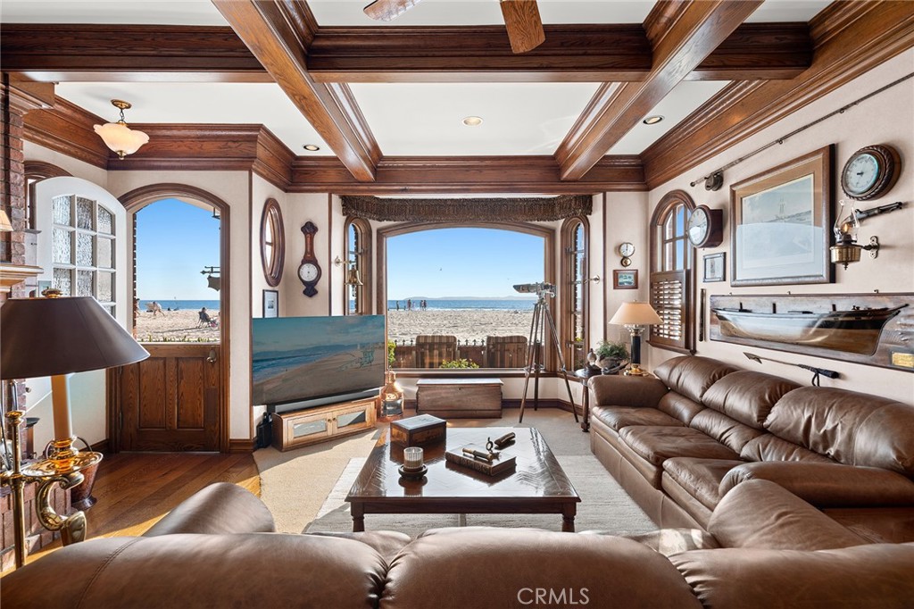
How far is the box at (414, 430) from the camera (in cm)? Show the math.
Edges: (390, 430), (446, 430)
Physical size: about 38.7 cm
Size in the image = 446 - 390 = 56 px
Focal length: about 430 px
Depth = focal length * physical size / size in the image = 430 * 38.7 / 56 = 297.2 cm
